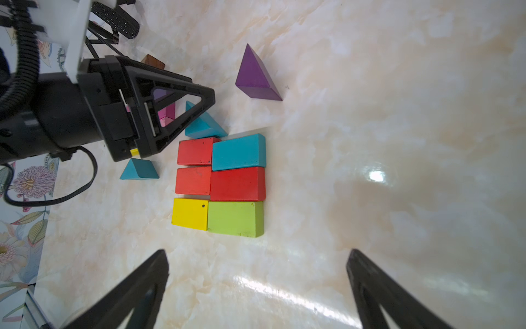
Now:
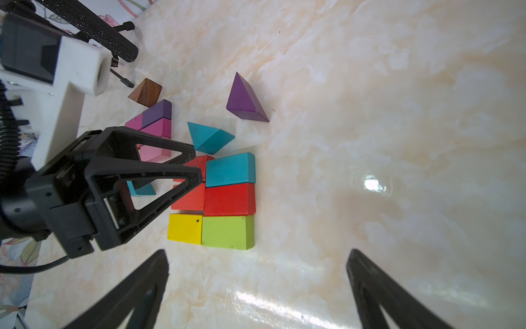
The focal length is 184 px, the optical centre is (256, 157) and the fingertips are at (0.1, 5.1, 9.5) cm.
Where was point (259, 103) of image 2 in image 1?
[271, 80]
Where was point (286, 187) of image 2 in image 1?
[301, 172]
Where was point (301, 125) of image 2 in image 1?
[319, 104]
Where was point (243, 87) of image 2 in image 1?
[255, 60]
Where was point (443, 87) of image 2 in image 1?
[496, 56]
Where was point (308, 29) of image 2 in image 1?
out of view
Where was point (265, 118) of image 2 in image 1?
[278, 96]
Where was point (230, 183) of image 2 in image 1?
[239, 167]
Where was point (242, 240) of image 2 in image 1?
[251, 227]
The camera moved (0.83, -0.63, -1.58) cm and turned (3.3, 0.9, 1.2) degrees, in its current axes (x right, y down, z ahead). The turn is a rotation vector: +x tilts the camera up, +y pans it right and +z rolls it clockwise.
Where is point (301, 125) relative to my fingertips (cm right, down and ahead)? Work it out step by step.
Match in image 1: (319, 104)
Lens distortion: small
With the camera's turn undone = (319, 104) rotated by (-3.3, -0.9, -1.2) degrees = (314, 114)
Disparity in x = 314 - 301 = 13 px
Pixels from centre = 314 - 256 = 58 px
Depth = (focal length × move right - pixels from centre × move ahead) / disparity = (184 × 0.83 - 58 × (-1.58)) / 13 = (152.72 - (-91.64)) / 13 = 244.36 / 13 = 18.8 cm
Right of the camera ≈ 4.5 cm
Down from the camera ≈ -3.0 cm
From the fingertips = (right, down, depth) - fingertips = (4.5, -3.0, 18.8) - (0.1, 5.1, 9.5) = (4.4, -8.1, 9.3) cm
Would the fingertips close on that exact spot? no
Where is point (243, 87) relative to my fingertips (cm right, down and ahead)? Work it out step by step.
Match in image 1: (255, 60)
Lens distortion: small, but non-square pixels can throw off triangulation
Depth ≈ 19.6 cm
Right of the camera ≈ -1.4 cm
Down from the camera ≈ -7.0 cm
From the fingertips = (right, down, depth) - fingertips = (-1.4, -7.0, 19.6) - (0.1, 5.1, 9.5) = (-1.5, -12.1, 10.1) cm
Would the fingertips close on that exact spot? no
